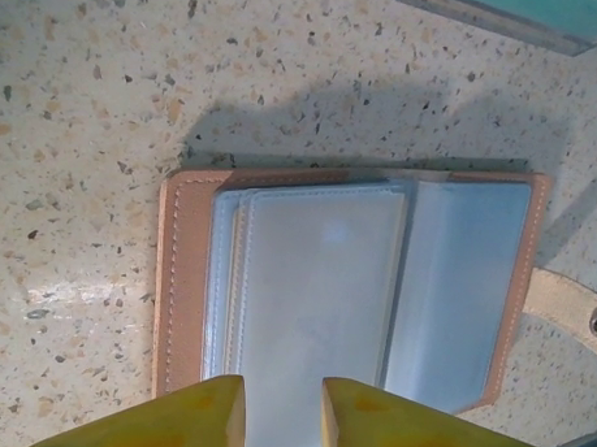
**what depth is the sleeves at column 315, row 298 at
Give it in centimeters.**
around 15.1 cm

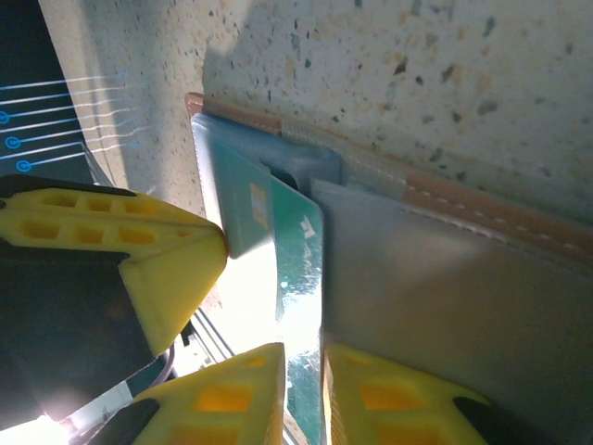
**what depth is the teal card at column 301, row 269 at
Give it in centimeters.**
around 9.0 cm

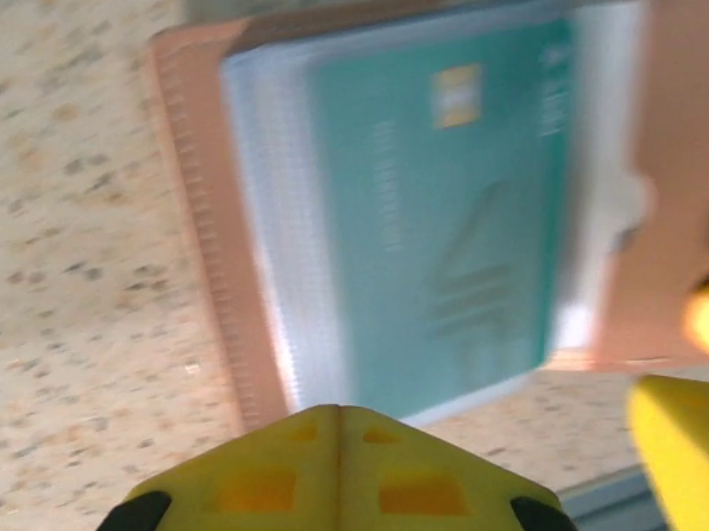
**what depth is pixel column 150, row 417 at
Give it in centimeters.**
around 12.4 cm

